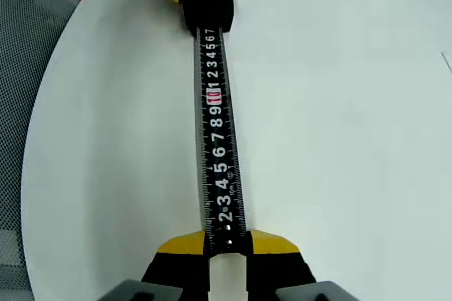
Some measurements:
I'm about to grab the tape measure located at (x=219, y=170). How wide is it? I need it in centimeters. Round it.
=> roughly 2 centimeters
